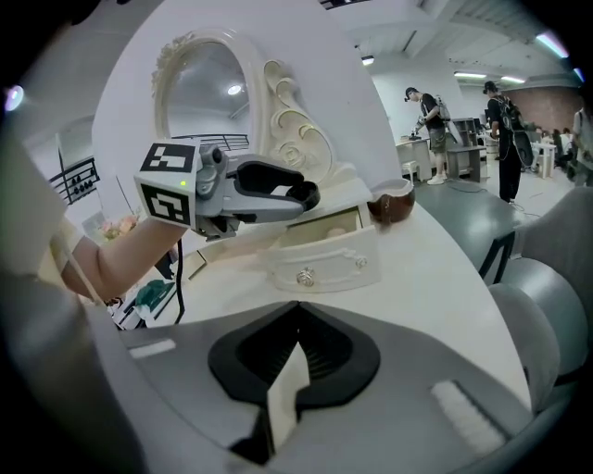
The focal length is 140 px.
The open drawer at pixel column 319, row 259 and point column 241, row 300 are 18 cm apart.
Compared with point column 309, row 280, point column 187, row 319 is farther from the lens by 7 cm.
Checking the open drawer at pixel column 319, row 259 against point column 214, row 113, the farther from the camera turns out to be point column 214, row 113.
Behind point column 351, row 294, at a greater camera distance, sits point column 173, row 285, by 23 cm.
